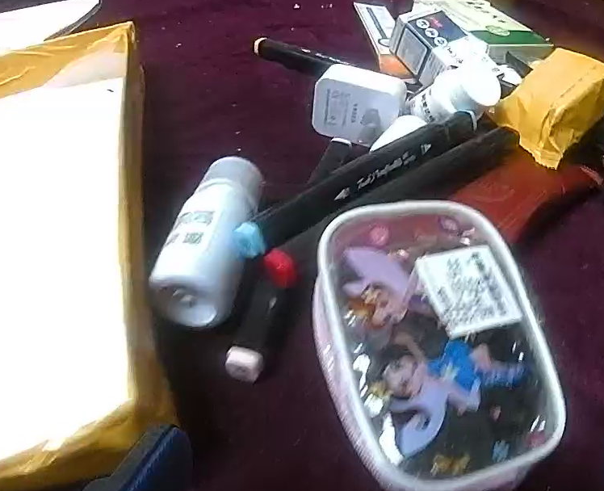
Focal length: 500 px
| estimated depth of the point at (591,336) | 19 centimeters |
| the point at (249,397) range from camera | 18 centimeters |
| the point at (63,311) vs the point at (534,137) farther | the point at (534,137) |
